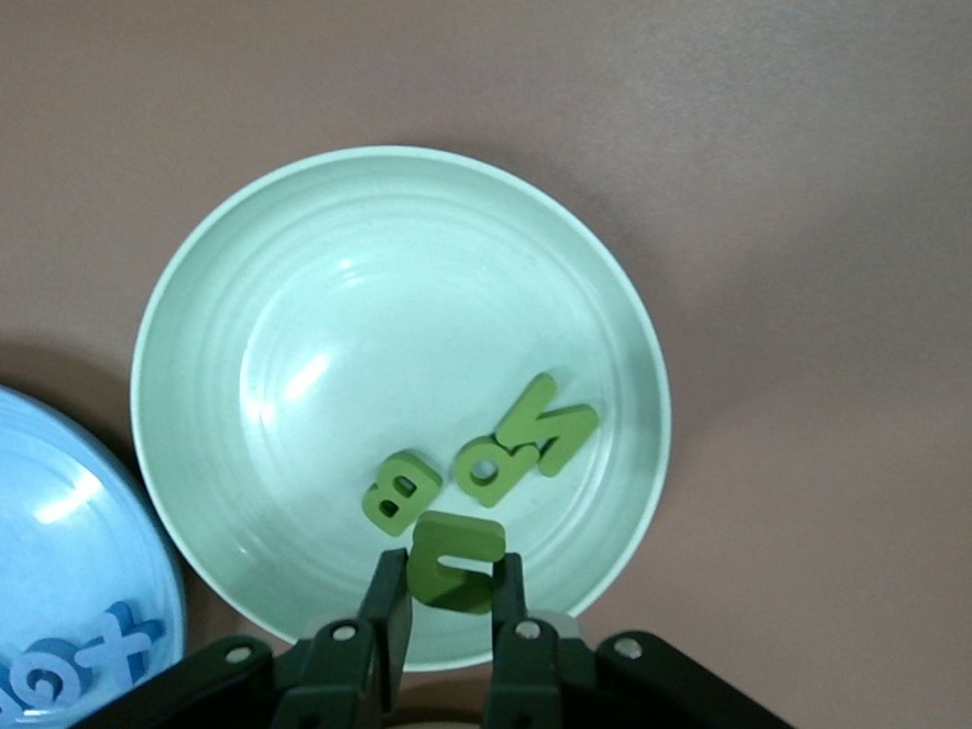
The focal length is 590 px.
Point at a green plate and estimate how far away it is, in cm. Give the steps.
Location: (275, 274)
Edges: (130, 411), (664, 365)
Size in pixels = √((664 − 130)² + (411 − 365)²) = 536 px
Physical size ≈ 19.5 cm
Depth = focal length × physical size ÷ size in pixels = 590 × 19.5 ÷ 536 = 21.5 cm
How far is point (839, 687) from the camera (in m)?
0.25
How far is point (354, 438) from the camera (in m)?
0.24
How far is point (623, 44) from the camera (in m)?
0.21
